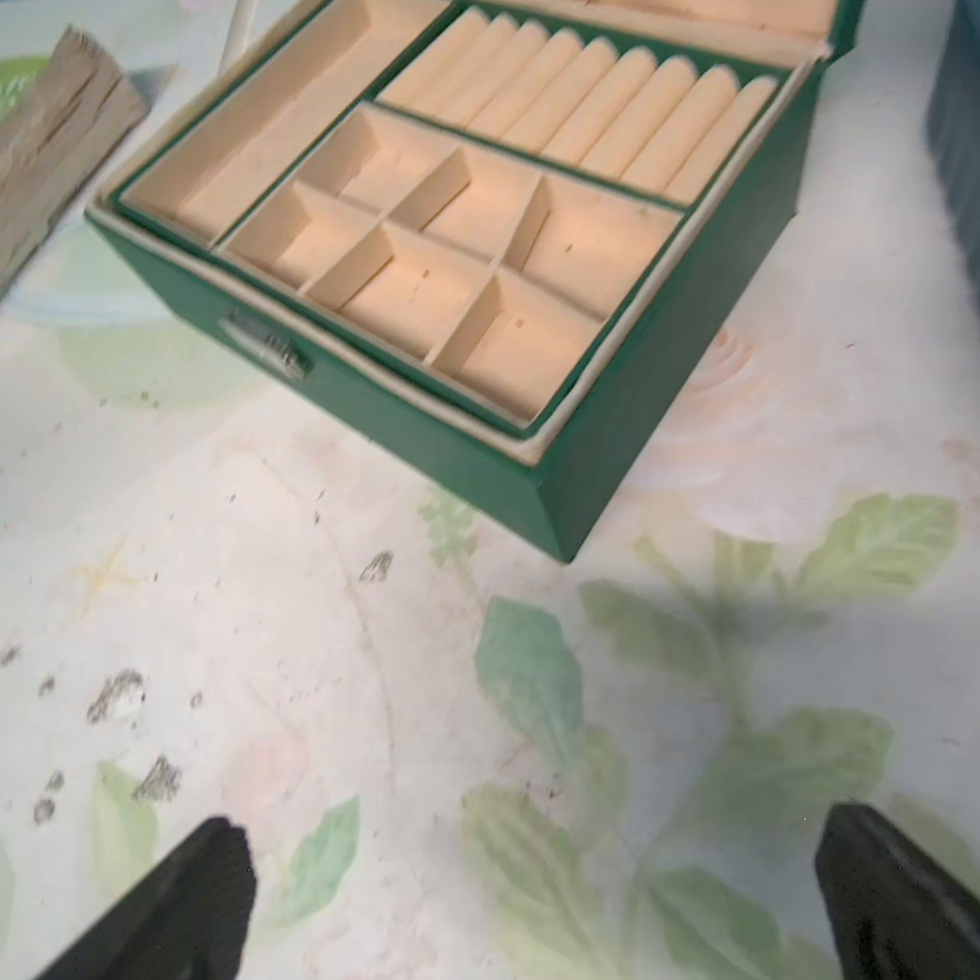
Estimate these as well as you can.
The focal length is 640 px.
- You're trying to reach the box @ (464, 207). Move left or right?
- Left.
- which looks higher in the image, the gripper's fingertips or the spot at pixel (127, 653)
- The spot at pixel (127, 653).
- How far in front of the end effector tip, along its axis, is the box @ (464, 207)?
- Approx. 19.5 centimetres.
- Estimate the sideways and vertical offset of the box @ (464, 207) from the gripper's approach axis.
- Left by 2.3 centimetres, then up by 6.5 centimetres.
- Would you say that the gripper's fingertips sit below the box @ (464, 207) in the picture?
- Yes.
